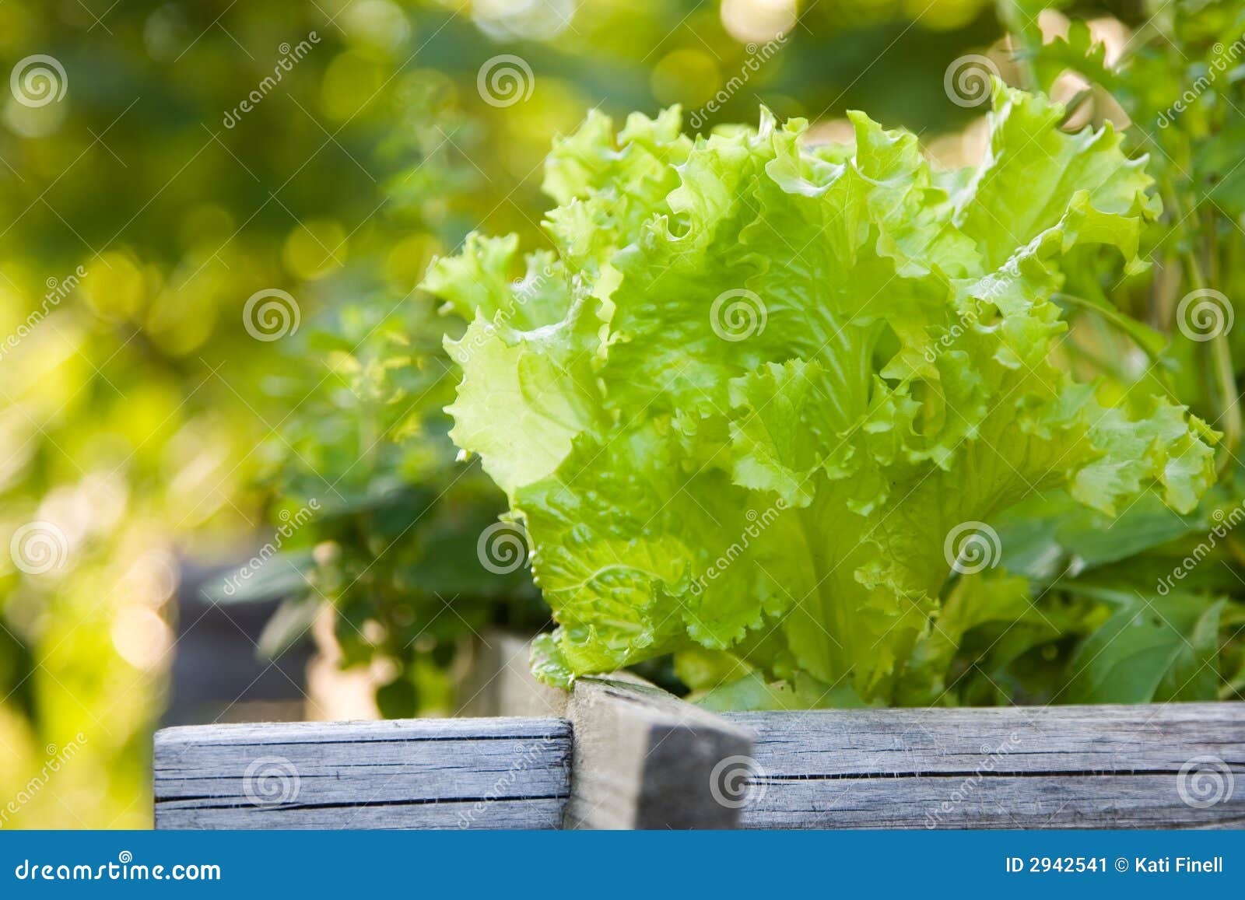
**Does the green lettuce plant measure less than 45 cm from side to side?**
Yes.

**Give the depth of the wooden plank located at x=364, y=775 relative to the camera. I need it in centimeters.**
I'd say 55.1 cm.

